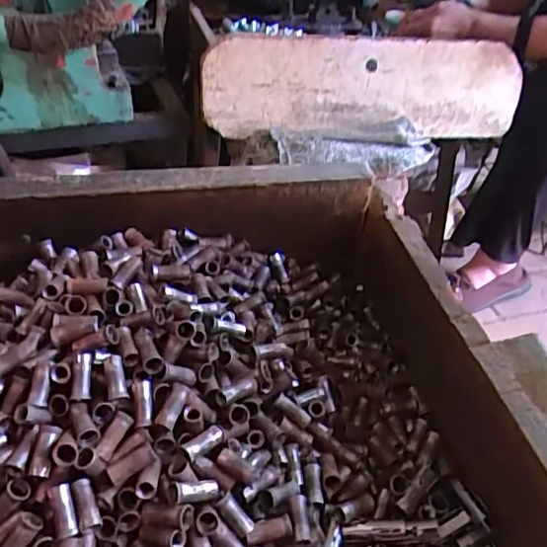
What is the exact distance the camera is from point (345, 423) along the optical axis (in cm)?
39.0

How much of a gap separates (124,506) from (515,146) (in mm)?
976

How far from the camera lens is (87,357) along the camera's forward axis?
12.28 inches

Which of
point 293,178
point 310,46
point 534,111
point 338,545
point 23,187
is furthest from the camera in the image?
point 534,111

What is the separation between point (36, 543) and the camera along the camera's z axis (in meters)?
0.28

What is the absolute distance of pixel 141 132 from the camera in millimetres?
857

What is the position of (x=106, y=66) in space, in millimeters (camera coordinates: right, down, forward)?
(-252, -311, 865)

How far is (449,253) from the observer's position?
1285 millimetres

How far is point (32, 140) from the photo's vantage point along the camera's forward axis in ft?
2.62

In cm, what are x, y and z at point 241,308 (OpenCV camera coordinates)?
(-2.2, 2.4, 39.8)

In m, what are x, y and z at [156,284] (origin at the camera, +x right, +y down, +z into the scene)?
(-0.077, 0.007, 0.379)

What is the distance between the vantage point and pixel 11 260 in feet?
1.39

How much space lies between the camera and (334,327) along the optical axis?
1.450ft

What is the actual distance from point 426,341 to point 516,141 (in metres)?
0.78

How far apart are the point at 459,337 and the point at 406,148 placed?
59.4 cm

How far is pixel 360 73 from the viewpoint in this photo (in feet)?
2.79

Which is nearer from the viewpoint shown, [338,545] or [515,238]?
[338,545]

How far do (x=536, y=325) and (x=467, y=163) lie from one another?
37.1 cm

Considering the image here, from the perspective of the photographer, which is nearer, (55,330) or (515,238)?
(55,330)

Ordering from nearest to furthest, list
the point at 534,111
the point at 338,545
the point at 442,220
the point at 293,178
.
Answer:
the point at 338,545
the point at 293,178
the point at 534,111
the point at 442,220

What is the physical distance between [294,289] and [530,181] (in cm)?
74.2

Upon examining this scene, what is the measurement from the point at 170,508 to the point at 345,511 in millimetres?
105
